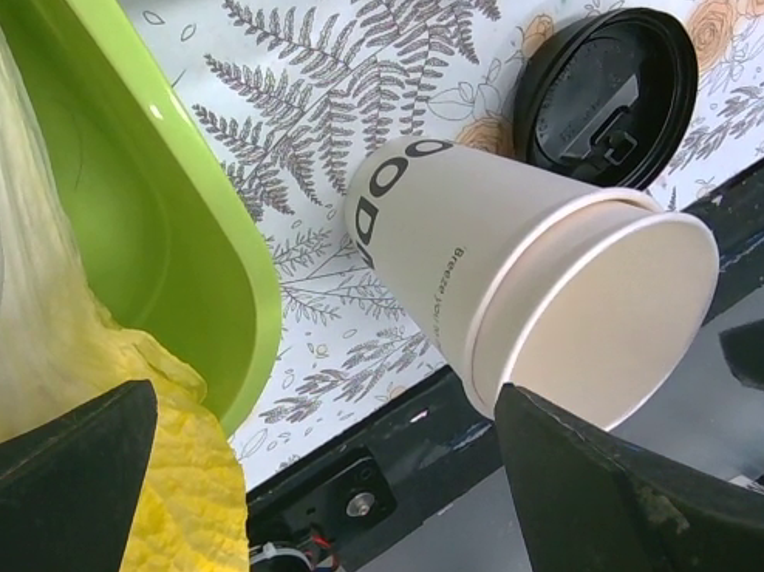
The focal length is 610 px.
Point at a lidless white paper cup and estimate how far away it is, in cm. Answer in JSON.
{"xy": [554, 286], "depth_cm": 16.0}
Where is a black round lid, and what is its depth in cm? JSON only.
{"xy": [607, 95], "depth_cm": 28.3}
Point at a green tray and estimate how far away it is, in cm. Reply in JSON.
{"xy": [177, 257], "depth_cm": 22.1}
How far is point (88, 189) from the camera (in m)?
0.214
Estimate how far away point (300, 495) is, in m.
0.362
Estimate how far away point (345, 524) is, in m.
0.391
